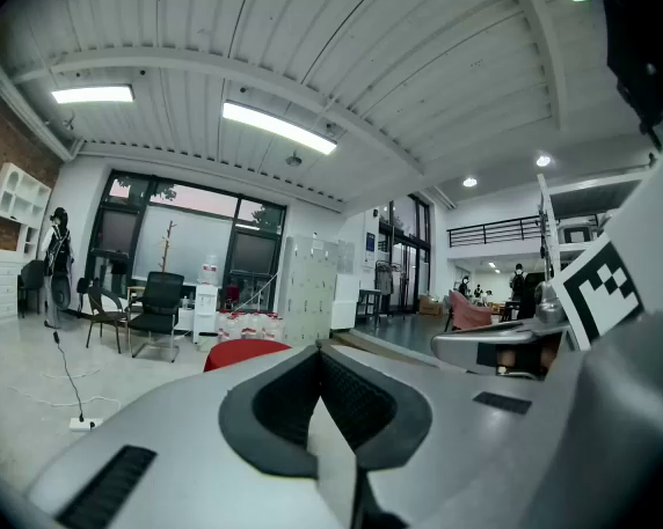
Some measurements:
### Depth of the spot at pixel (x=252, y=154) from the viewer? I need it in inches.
About 86 in from the camera.

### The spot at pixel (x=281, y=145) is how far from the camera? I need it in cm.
The depth is 203 cm.

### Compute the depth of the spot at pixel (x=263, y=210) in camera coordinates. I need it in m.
Depth: 3.12 m.

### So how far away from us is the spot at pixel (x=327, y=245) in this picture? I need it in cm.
Maybe 299 cm.

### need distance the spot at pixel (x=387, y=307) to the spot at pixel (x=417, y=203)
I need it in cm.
Roughly 412 cm in a straight line.

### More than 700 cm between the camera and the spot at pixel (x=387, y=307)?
no

